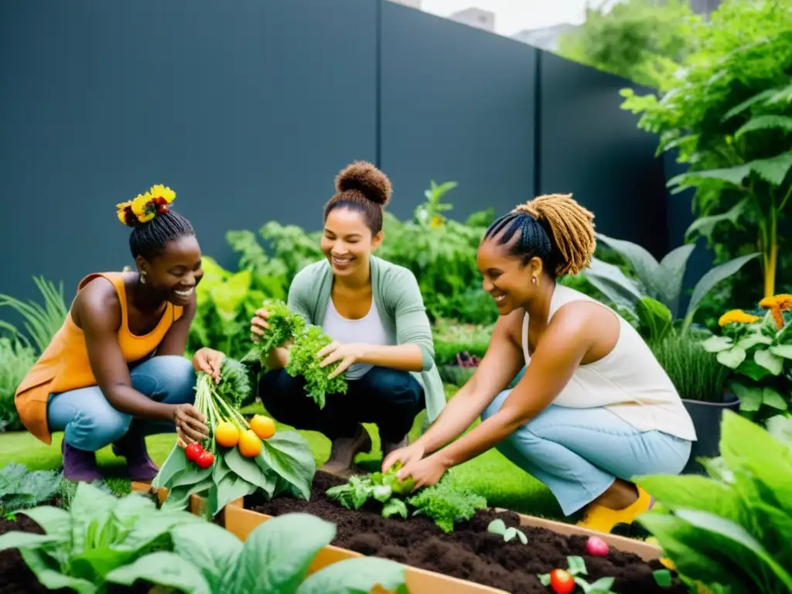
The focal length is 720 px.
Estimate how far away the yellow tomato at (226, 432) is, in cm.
218.0
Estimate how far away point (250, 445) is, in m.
2.195
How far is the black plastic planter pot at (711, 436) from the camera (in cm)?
301.2
